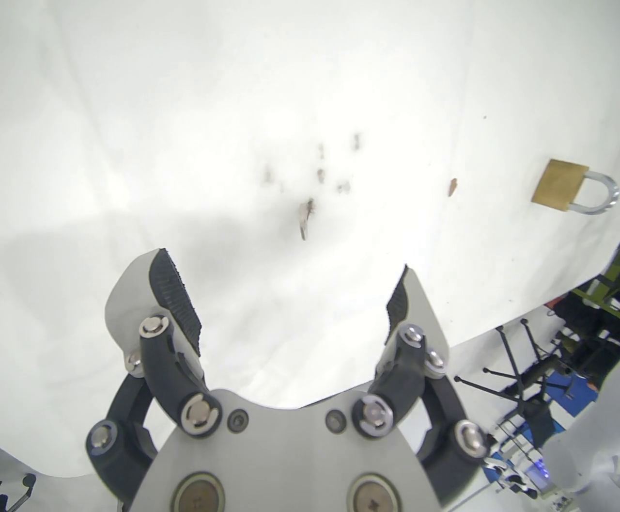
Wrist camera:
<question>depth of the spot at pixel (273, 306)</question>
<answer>It's about 0.177 meters away.</answer>
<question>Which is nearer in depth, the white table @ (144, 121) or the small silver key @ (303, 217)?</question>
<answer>Pretty sure it's the white table.</answer>
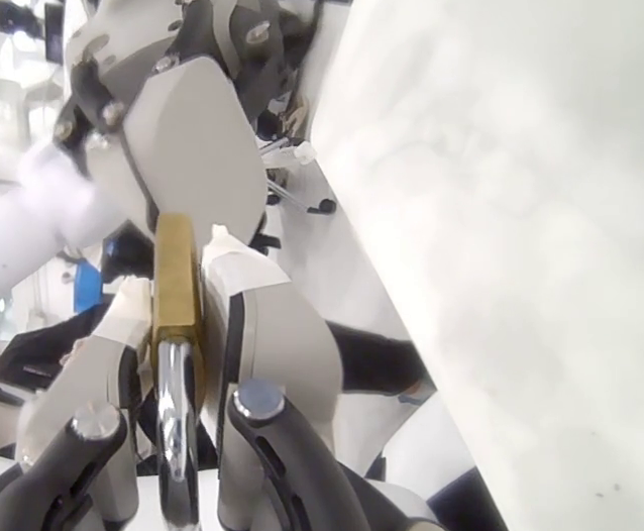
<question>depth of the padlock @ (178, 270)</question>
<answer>It's about 0.105 meters away.</answer>
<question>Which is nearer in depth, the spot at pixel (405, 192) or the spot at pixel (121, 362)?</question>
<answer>Pretty sure it's the spot at pixel (121, 362).</answer>
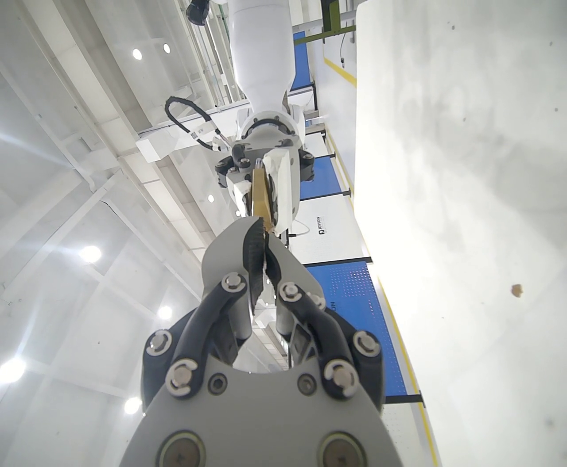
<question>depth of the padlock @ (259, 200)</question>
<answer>It's about 0.127 meters away.</answer>
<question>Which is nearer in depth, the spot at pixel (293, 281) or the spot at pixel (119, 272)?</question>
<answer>Pretty sure it's the spot at pixel (293, 281).</answer>
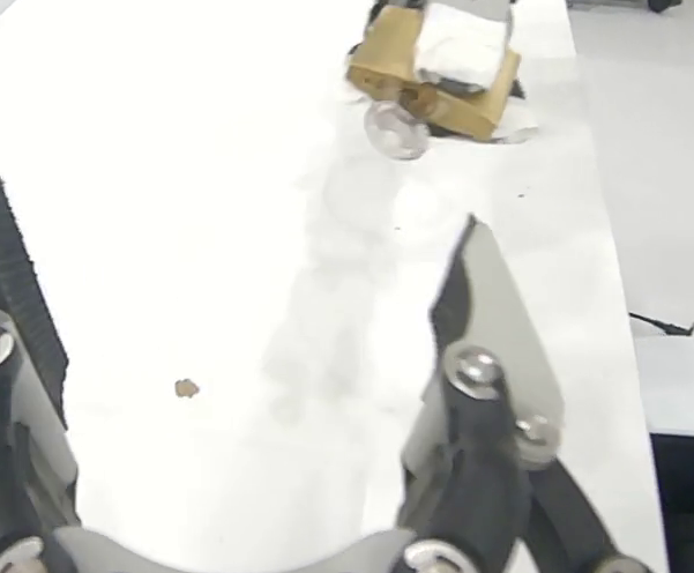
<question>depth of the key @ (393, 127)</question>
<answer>It's about 0.155 meters away.</answer>
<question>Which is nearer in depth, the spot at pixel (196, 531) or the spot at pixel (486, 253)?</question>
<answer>Pretty sure it's the spot at pixel (486, 253).</answer>
